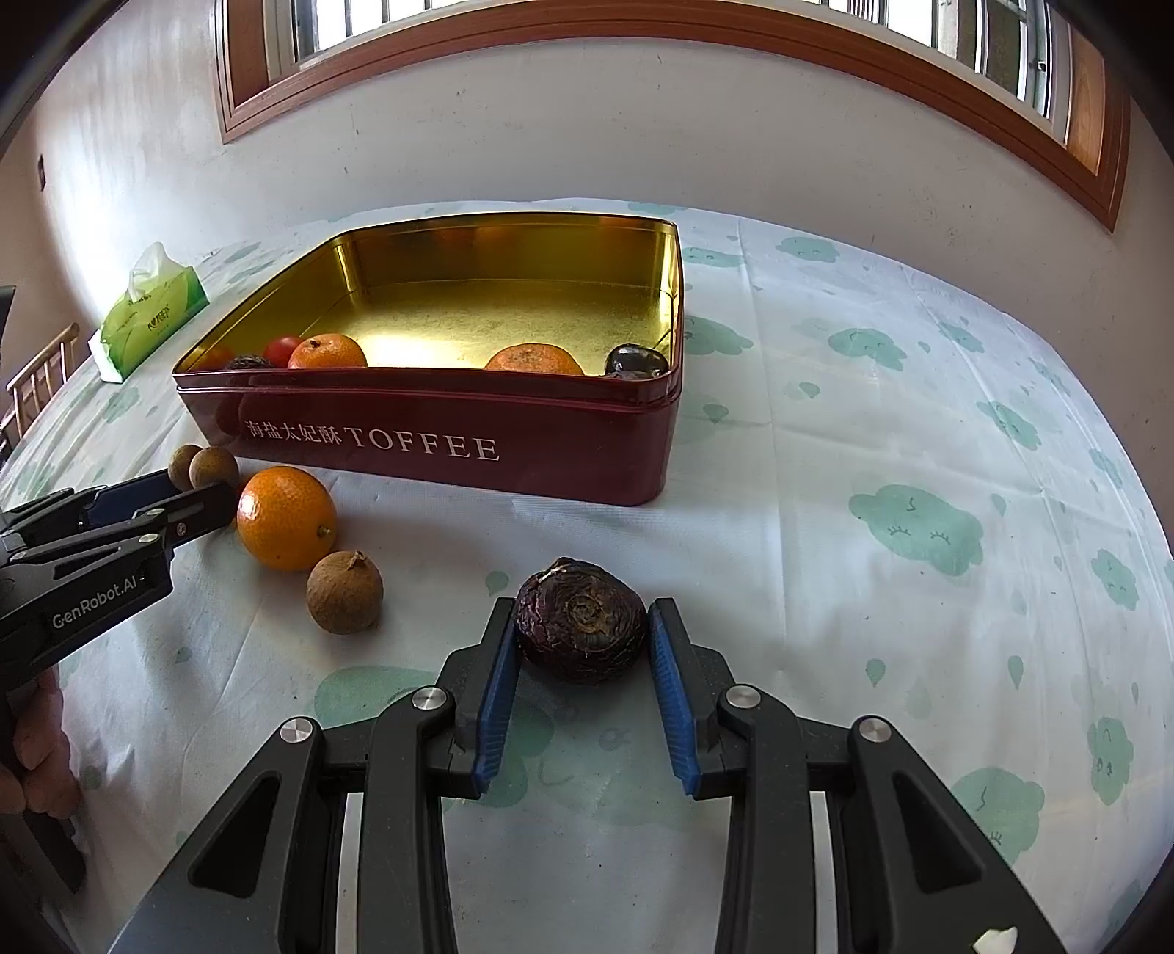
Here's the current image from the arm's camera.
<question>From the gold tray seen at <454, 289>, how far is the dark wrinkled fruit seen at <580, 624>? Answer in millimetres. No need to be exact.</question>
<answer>251</answer>
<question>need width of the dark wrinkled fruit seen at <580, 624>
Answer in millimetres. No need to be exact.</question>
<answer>34</answer>
